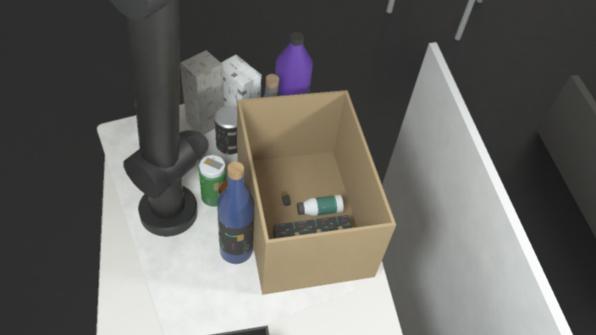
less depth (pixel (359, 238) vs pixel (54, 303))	pixel (359, 238)
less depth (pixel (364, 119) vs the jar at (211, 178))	the jar at (211, 178)
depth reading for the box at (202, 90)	139 cm
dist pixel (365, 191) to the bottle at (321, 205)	13 cm
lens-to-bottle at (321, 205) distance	135 cm
